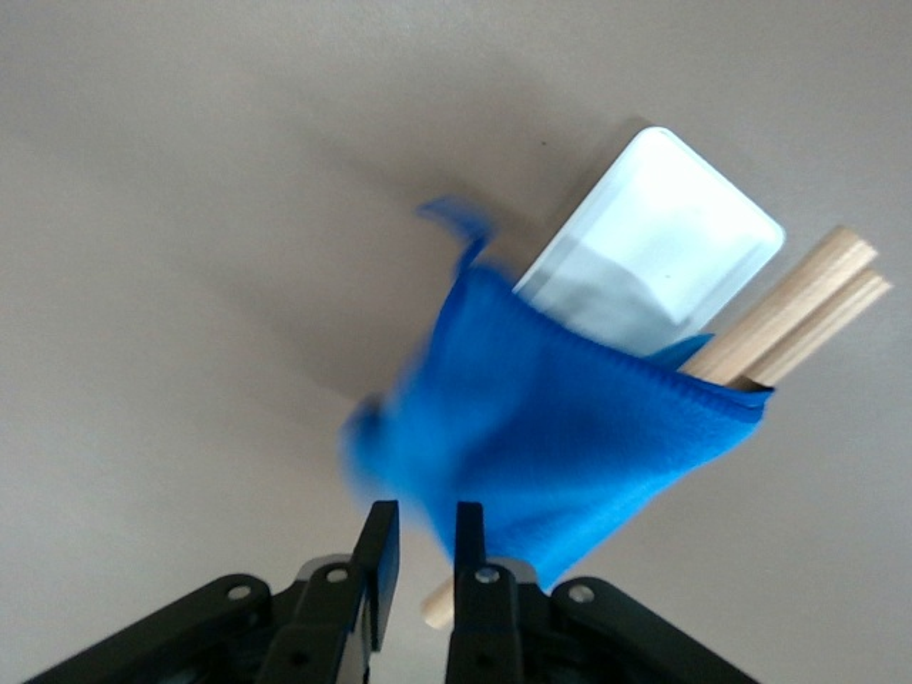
**To reach the towel seen at (x=572, y=442), how far do I go left or right, up or down, forward or back?**
6.0 cm to the right, 1.3 cm up and 8.2 cm forward

**Distance from the jaw tips to the wooden bars seen at (x=820, y=284) along the approach axis?**
2.6 cm

**Left/right offset of the wooden bars seen at (x=820, y=284) with respect to the end effector?**
13.0 cm to the right

